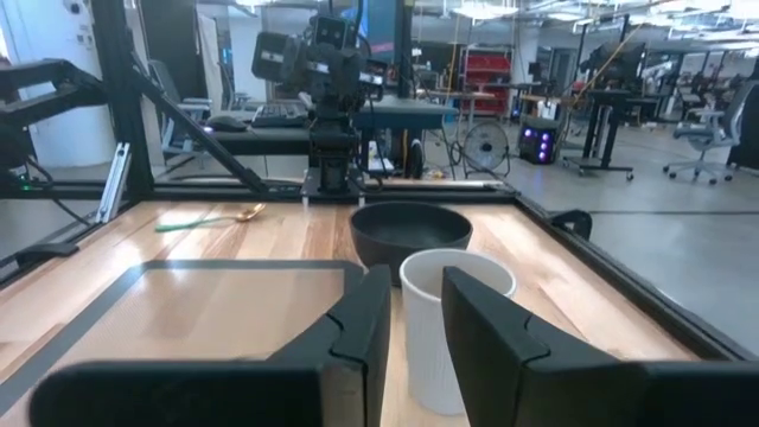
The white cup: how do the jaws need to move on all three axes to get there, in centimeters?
right by 2.9, down by 16.4 and forward by 12.7

